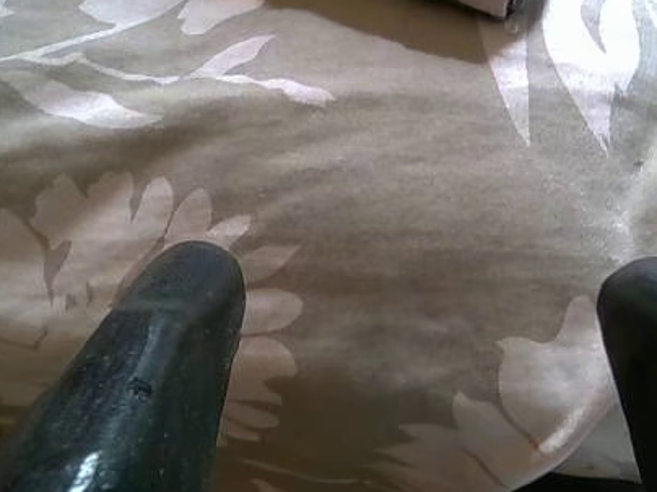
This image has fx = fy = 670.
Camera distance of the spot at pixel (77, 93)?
18.9 centimeters or so.
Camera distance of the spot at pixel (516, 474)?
17.6 centimeters or so.
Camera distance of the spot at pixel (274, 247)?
17.5 centimeters or so.
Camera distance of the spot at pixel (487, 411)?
17.1 centimeters or so.
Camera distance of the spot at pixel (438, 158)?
17.0 centimeters or so.
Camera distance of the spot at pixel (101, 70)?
19.1 centimeters or so.
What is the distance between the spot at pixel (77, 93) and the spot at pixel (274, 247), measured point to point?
The distance is about 7.3 centimeters.
